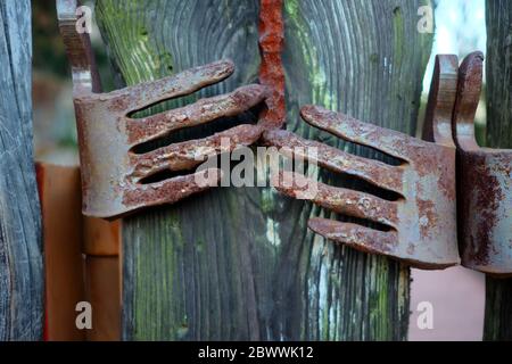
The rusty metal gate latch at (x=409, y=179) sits 76.1cm from the camera.
